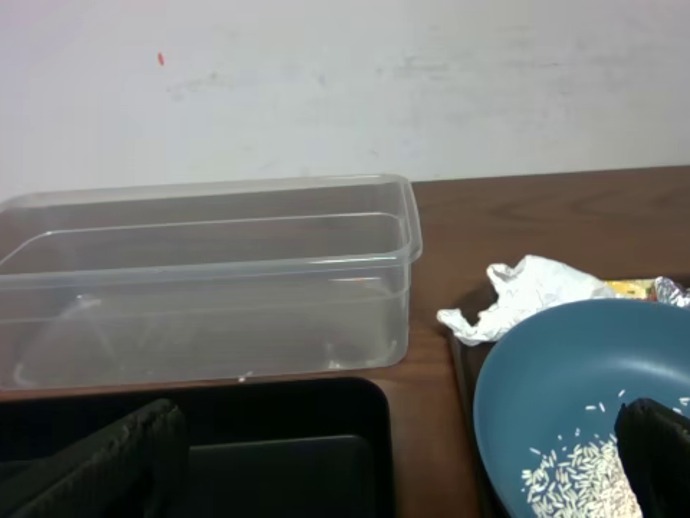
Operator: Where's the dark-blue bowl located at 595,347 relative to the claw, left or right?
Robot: The dark-blue bowl located at 595,347? right.
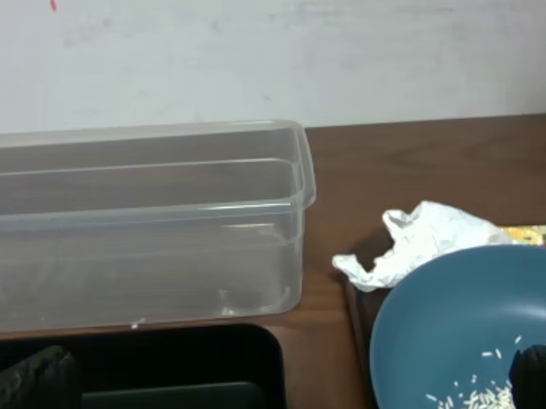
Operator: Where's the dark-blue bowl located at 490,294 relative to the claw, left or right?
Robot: The dark-blue bowl located at 490,294? right.
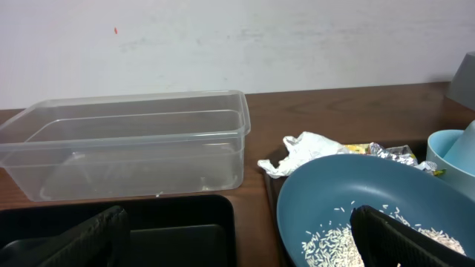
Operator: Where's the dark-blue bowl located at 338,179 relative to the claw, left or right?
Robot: The dark-blue bowl located at 338,179? right.
